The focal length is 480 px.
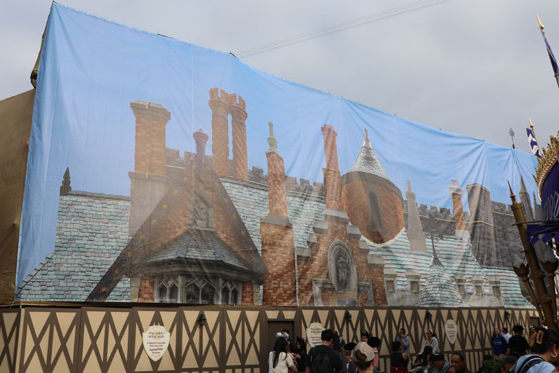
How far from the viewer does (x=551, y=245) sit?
1169 cm

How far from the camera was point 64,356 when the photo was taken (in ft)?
34.9

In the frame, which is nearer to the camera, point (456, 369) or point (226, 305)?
point (456, 369)

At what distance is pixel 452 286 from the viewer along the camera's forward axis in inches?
824

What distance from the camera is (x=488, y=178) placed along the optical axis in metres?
24.5

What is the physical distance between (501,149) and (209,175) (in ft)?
56.7

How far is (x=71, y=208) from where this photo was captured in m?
12.0

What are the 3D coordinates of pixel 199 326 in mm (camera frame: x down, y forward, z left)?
(3805, 12935, 2180)

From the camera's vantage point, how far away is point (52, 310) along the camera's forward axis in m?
10.8

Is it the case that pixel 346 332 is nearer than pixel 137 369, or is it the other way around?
pixel 137 369

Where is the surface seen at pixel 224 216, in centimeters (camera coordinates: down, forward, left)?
(93, 1479, 170)

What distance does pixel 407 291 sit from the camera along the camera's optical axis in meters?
19.3

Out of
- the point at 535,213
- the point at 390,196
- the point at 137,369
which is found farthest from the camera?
the point at 535,213

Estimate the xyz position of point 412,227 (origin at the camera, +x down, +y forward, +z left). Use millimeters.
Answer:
(1721, 20671, -5576)

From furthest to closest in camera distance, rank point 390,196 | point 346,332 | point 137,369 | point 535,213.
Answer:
point 535,213 → point 390,196 → point 346,332 → point 137,369

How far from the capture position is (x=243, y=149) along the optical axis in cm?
1615

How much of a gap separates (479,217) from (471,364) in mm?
6896

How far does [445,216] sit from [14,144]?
17.5 metres

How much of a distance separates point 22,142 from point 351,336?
11.9 m

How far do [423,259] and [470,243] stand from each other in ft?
11.3

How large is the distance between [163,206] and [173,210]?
32 centimetres

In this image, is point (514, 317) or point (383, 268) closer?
point (383, 268)

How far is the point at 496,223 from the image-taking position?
24115 millimetres
